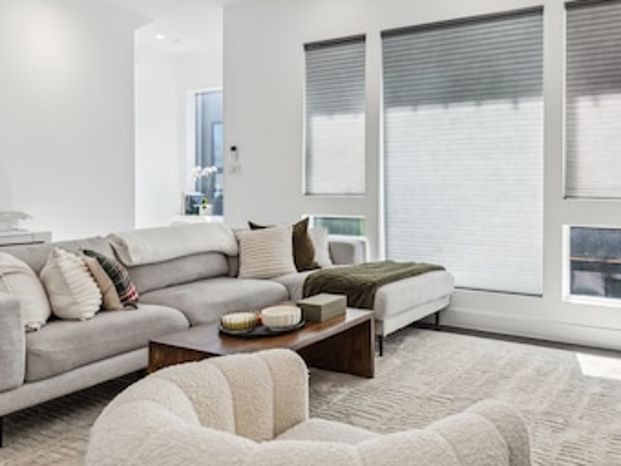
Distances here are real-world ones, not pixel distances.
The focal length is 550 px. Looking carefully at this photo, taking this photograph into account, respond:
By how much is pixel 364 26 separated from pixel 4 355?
364 cm

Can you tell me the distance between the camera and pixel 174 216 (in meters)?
8.57

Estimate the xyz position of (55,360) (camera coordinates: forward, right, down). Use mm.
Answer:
(2893, -1144, 575)

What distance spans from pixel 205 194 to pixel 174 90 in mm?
1616

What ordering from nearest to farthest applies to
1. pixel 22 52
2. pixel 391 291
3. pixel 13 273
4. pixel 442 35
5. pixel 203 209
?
pixel 13 273, pixel 391 291, pixel 442 35, pixel 22 52, pixel 203 209

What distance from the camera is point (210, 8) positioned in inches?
238

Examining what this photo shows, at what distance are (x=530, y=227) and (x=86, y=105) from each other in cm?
467

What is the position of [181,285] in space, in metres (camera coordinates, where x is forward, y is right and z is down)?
(4.09, -0.85, 0.35)

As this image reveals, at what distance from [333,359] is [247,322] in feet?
2.84

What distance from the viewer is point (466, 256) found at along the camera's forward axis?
4.42 m

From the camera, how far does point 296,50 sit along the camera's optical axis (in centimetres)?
535

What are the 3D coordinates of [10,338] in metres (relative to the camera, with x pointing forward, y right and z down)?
(2.73, -1.26, 0.44)

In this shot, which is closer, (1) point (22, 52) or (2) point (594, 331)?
(2) point (594, 331)

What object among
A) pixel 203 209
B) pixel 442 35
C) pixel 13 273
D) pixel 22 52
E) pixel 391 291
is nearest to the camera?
pixel 13 273

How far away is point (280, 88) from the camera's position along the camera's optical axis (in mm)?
5515

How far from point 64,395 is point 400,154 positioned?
9.65ft

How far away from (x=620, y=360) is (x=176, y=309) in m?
2.83

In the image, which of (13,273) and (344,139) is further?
(344,139)

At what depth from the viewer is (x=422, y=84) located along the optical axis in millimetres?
4503

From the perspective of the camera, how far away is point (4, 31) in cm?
549

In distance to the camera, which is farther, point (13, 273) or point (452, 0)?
point (452, 0)

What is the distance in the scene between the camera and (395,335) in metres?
4.25

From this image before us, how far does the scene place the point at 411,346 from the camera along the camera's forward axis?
3.94m
